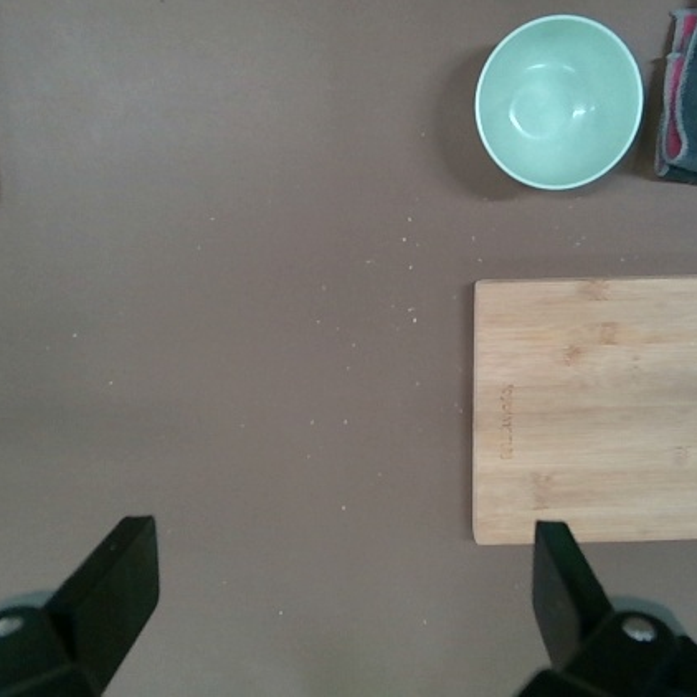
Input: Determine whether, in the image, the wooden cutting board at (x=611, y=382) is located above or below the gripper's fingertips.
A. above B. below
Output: A
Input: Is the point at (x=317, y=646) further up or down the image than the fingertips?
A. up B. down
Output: B
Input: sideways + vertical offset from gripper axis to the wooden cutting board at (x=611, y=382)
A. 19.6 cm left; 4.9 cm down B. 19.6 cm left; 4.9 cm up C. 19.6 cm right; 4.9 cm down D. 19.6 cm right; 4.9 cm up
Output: C
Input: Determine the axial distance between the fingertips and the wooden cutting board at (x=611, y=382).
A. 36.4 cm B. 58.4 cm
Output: A
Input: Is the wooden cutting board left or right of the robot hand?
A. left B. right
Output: B
